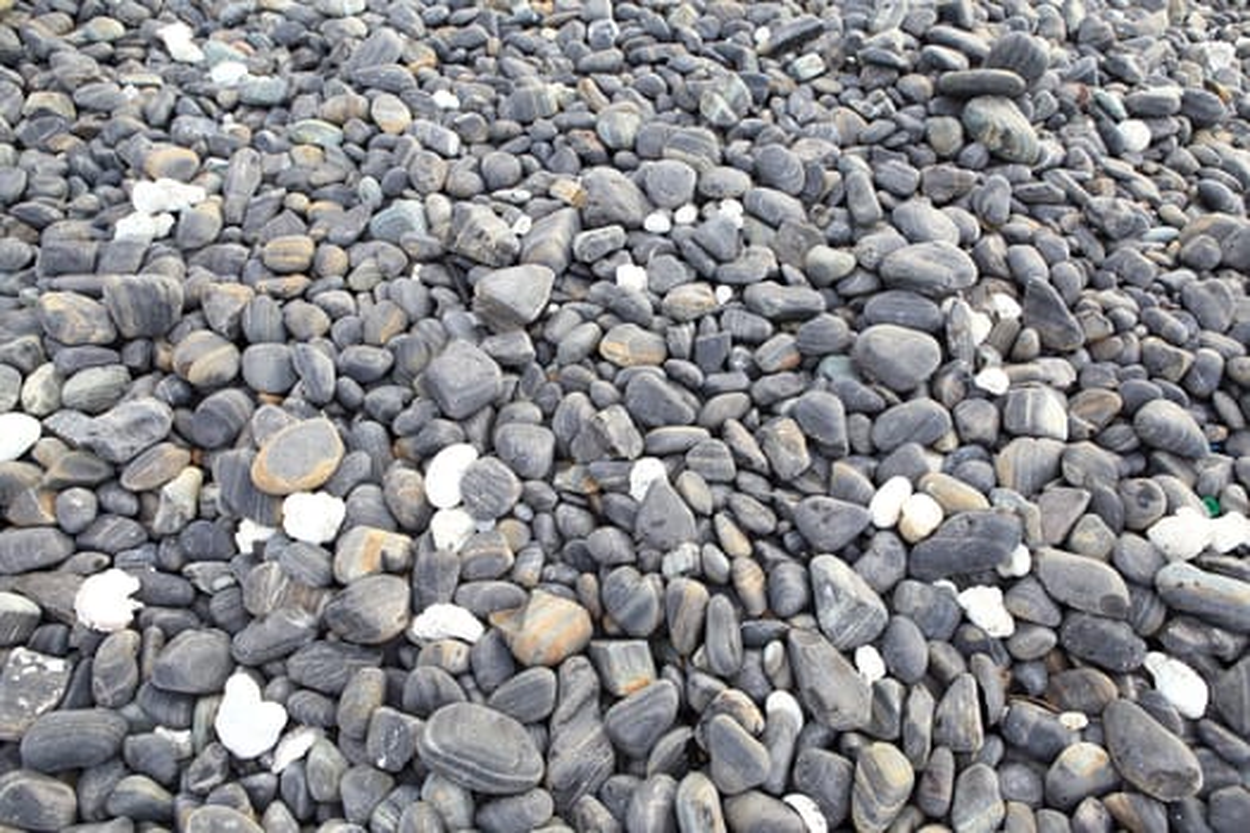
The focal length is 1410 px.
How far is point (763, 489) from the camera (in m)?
1.050
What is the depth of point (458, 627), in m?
0.974
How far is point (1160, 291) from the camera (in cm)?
120.8
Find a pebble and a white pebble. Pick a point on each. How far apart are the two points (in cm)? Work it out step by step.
Pebble: at (479, 750), depth ≈ 90.6 cm
White pebble: at (248, 719), depth ≈ 93.6 cm
Gap in the image plane ≈ 15.7 cm
Depth gap = 93.6 − 90.6 = 3.0 cm
Distance = √(gap in the image plane² + depth gap²) = √(15.7² + 3.0²) = 16.0 cm
